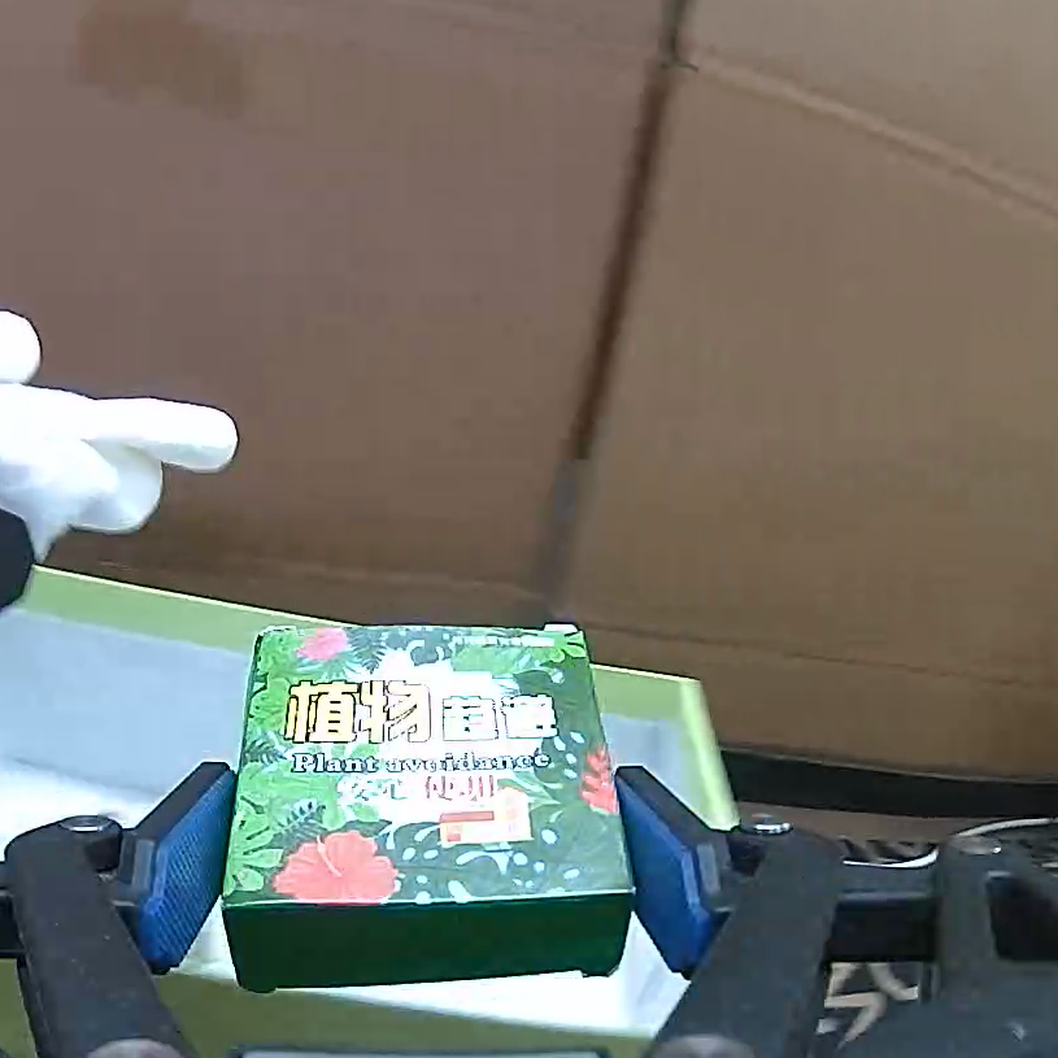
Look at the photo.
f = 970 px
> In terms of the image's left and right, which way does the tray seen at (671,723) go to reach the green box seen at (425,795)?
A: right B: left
B
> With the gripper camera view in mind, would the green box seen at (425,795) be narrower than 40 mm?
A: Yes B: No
B
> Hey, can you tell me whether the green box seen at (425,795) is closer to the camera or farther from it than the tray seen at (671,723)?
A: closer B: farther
A
